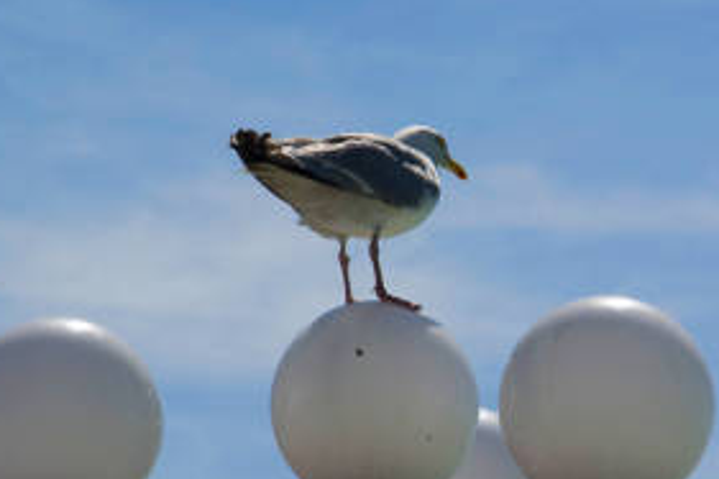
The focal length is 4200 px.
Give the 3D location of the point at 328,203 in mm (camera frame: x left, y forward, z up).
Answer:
(96, 13147, 112)

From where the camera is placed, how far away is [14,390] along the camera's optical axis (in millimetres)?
12287

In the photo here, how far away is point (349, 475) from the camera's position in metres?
12.5

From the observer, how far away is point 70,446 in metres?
12.3

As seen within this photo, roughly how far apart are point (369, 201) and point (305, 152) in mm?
484

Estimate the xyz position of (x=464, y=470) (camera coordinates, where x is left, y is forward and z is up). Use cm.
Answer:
(-36, 1456, -80)

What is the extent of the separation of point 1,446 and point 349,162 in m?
1.55

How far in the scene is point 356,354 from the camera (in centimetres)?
1245

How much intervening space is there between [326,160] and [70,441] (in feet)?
4.28

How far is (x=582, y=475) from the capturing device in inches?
486

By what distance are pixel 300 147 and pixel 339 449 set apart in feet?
3.36

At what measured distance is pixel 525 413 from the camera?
1248 centimetres

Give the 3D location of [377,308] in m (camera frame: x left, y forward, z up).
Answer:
(-0.05, 12.72, -0.21)

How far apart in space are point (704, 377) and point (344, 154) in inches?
55.5

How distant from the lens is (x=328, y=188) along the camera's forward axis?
1300cm

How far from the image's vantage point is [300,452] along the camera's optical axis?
1256 centimetres

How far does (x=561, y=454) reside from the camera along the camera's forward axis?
12.4 m

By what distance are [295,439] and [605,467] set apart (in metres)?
0.95
